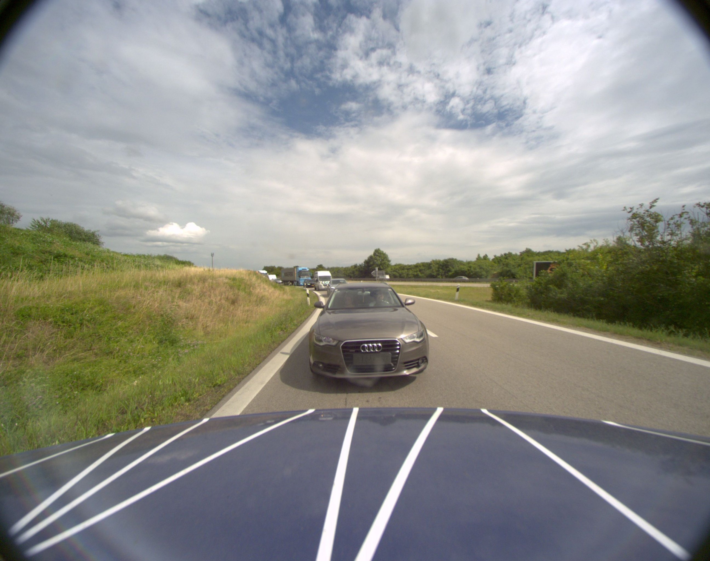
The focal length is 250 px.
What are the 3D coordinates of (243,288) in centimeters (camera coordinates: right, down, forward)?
(-784, 37, 1731)

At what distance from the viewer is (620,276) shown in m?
10.5

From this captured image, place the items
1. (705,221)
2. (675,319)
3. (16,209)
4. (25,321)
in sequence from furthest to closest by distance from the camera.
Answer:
(16,209), (675,319), (705,221), (25,321)

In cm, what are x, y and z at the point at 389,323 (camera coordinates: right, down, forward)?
(56, 67, 420)

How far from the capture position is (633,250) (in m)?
9.60

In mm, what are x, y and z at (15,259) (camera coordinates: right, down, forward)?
(-16271, -1145, 11898)

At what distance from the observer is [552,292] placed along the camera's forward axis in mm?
13300

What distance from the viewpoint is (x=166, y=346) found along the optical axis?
6536 mm

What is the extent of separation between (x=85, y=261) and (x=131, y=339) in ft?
40.2

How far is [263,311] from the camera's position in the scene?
14811 millimetres

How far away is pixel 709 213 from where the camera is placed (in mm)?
8506

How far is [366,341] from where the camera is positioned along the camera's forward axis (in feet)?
11.1

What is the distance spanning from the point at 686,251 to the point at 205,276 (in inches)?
932

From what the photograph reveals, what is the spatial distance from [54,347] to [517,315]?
12983mm

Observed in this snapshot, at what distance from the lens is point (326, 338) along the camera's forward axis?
3.63 meters

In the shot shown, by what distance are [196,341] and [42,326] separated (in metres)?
3.01

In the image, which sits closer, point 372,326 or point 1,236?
point 372,326

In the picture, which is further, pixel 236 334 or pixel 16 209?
pixel 16 209

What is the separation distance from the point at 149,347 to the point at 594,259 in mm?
21660

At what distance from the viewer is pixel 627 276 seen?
1024 centimetres

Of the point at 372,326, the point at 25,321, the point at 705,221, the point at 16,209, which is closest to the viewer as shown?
the point at 372,326

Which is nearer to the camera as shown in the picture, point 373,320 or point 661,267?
point 373,320

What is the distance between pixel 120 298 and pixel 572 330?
1386 cm
